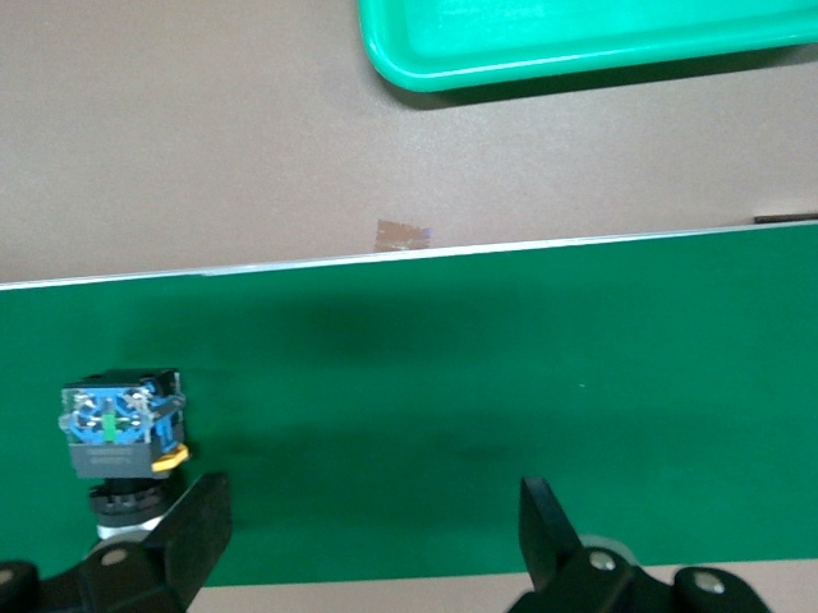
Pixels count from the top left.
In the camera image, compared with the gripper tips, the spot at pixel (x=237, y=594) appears lower.
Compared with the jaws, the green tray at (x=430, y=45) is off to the right.
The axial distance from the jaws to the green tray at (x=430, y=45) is 0.112 metres.
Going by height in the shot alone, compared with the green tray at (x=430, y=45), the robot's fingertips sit lower.
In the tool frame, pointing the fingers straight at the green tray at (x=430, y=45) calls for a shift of 0.021 metres right and 0.184 metres up.
